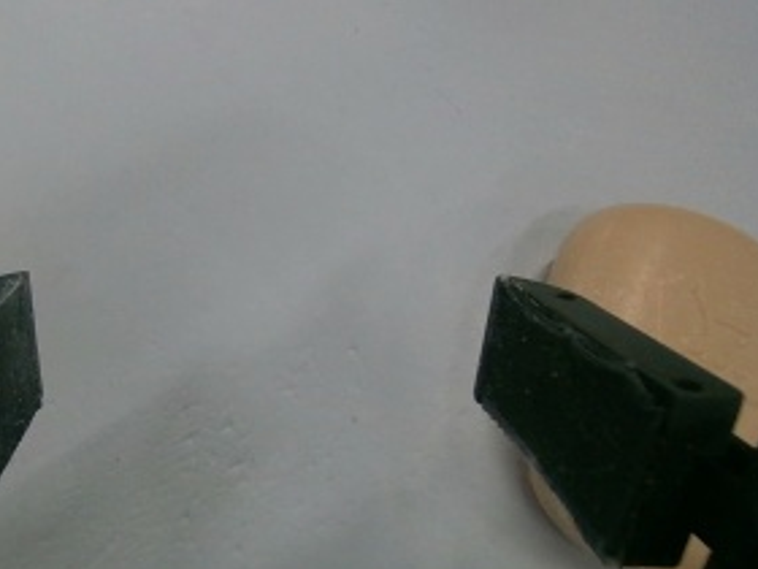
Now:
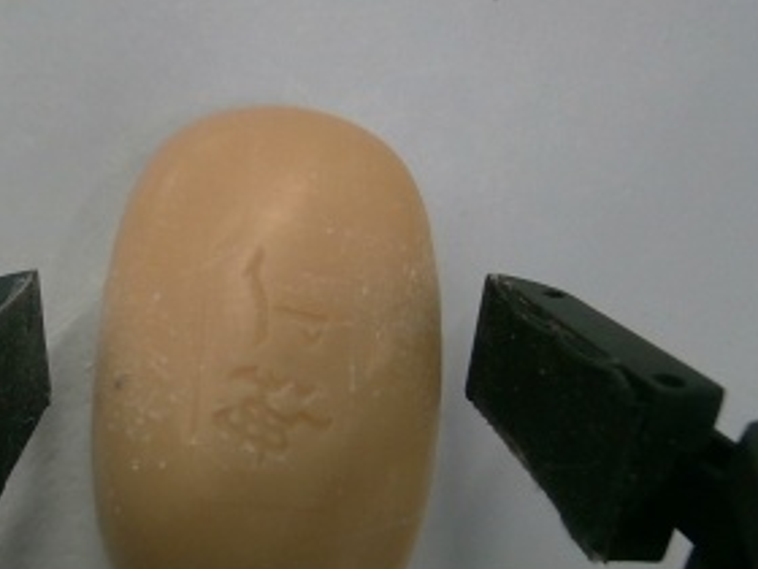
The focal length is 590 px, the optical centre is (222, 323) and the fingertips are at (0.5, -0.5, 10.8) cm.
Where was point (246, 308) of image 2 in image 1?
[693, 316]
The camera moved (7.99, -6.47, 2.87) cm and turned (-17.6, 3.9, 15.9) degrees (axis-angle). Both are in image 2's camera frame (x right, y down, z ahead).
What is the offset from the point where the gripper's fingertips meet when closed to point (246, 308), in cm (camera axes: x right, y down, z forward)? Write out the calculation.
Match in image 1: (693, 316)
Lens distortion: small
With the camera's turn undone = (693, 316) rotated by (17.6, -3.9, -15.9) degrees = (622, 4)
Parallax in x = 622 - 246 = 376 px
Pixels from centre = 622 - 222 = 400 px
Depth = (focal length * move right - pixels from centre * move ahead) / parallax = (590 * 7.99 - 400 * 2.87) / 376 = (4714.1 - 1148) / 376 = 3566.1 / 376 = 9.5 cm
Right of the camera = (x - centre x) * depth / focal length = (246 - 222) * 9.5 / 590 = 0.4 cm
Down from the camera = (y - centre y) * depth / focal length = (308 - 323) * 9.5 / 590 = -0.2 cm
From the fingertips = (right, down, depth) - fingertips = (0.4, -0.2, 9.5) - (0.5, -0.5, 10.8) = (-0.1, 0.3, -1.3) cm
Between the fingers? yes
